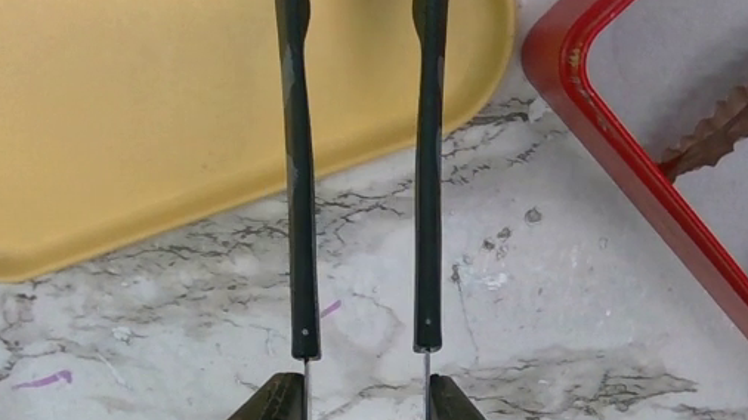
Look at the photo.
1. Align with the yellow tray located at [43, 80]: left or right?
left
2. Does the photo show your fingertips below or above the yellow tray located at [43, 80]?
below
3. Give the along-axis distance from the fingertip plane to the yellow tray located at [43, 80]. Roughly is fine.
11 centimeters
